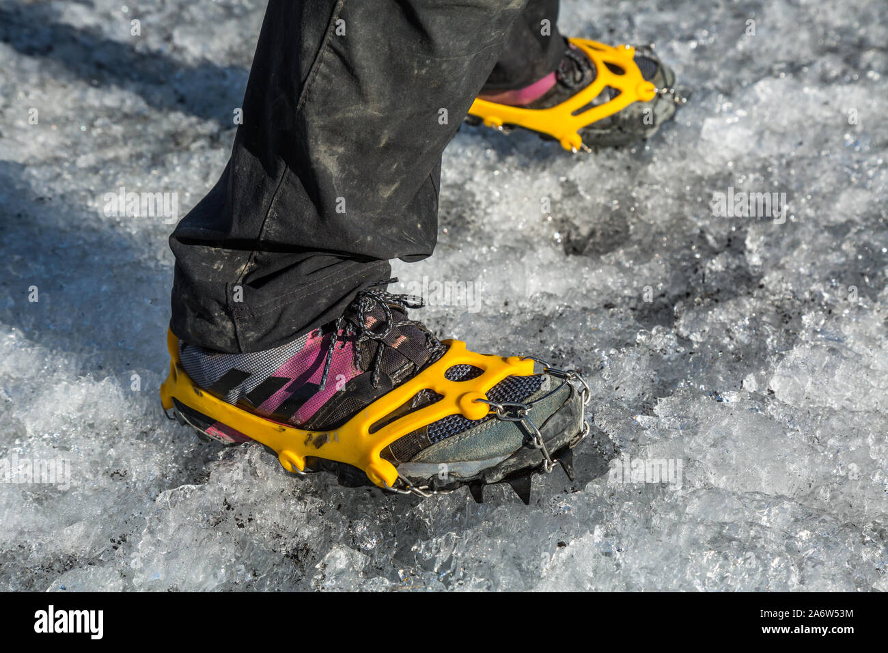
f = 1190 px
the rubber cleat harness at (363, 424) depth from viewpoint (m) = 0.749
the shoelace at (376, 334) distance to camera (m) = 0.764
straight-line distance the rubber cleat harness at (363, 424) to the shoelace at (376, 334) (m) = 0.059
more remote of the spot at (720, 95) and the mesh shoe upper at (345, 371) = spot at (720, 95)
estimated depth of the spot at (151, 438) (m) = 0.829
range to the spot at (50, 302) (m) = 0.930
the spot at (9, 455) distance from viewpoint (m) = 0.807
real distance the mesh shoe upper at (345, 371) to the spot at (9, 455) (m) = 0.241
